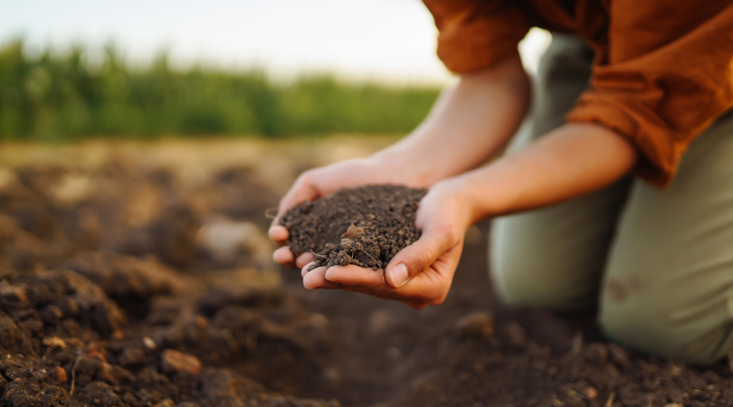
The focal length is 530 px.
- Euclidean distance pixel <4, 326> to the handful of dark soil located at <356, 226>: 32 cm
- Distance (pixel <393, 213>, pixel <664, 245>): 37 cm
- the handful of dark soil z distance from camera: 49 cm
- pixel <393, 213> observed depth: 50 cm
